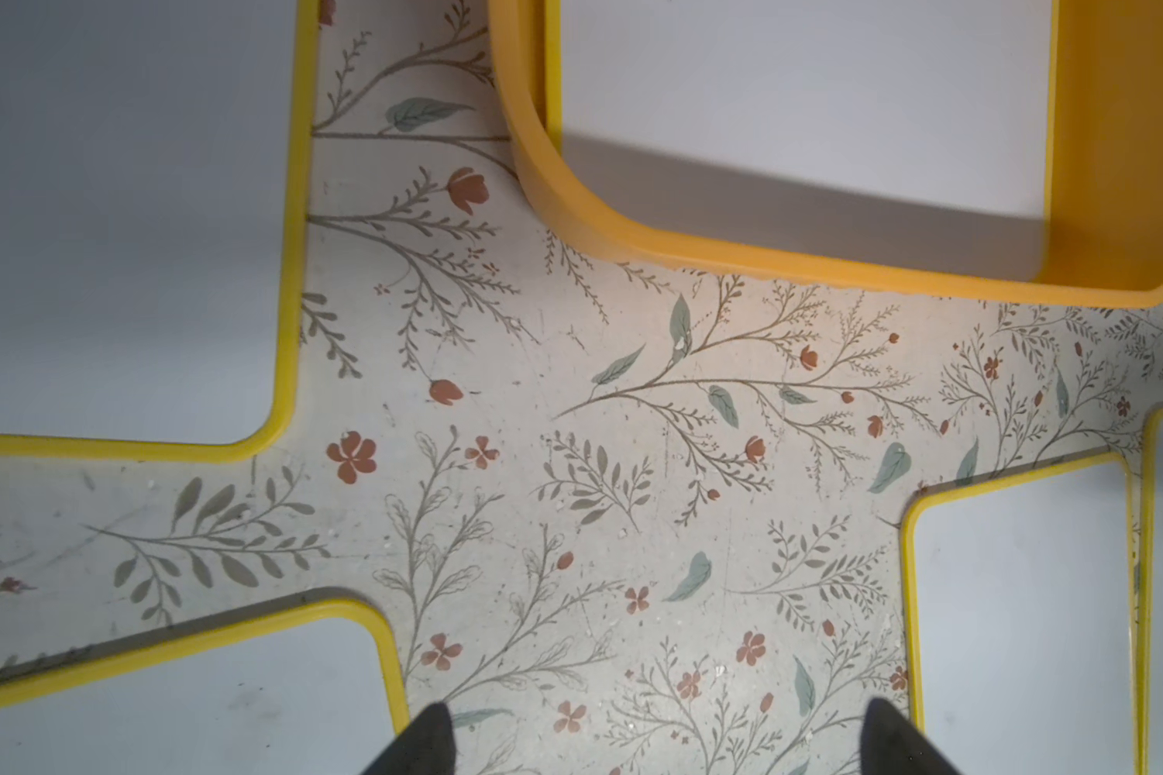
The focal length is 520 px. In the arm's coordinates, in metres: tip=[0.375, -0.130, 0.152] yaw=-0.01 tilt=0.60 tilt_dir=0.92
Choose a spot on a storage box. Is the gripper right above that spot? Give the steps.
Storage box: at (1131, 16)
Spot straight below the gripper: (533, 560)
Gap right in the picture ≈ 0.309 m
Gap up in the picture ≈ 0.259 m
Picture right, in the arm's axes = (cos(yaw), sin(yaw)) = (cos(-0.01), sin(-0.01)) = (1.000, -0.010)
Picture up, in the arm's axes = (-sin(yaw), cos(yaw)) = (0.010, 1.000)
Move = gap right × picture right + gap up × picture up = 0.309 × (1.000, -0.010) + 0.259 × (0.010, 1.000) = (0.312, 0.256) m
Target = tip + move = (0.375, -0.130) + (0.312, 0.256) = (0.687, 0.126) m
Distance to move = √(0.312² + 0.256²) = 0.404 m
Lined up (within 0.02 m)? 0.404 ≥ 0.02, so no
